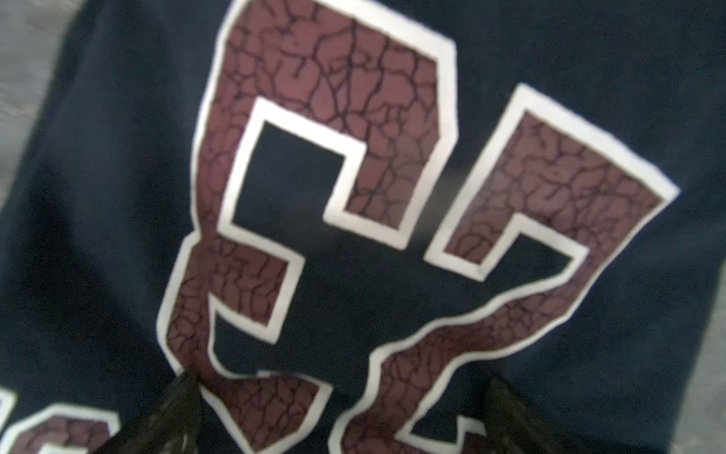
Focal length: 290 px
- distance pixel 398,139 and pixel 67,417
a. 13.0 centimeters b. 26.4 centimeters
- a
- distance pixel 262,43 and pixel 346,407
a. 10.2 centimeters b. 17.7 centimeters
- a
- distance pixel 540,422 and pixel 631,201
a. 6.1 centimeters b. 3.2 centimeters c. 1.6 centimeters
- a
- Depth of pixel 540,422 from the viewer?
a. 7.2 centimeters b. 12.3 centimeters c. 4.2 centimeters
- a
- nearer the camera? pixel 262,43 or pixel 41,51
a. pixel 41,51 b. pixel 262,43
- b
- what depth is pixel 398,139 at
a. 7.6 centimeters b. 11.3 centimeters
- a
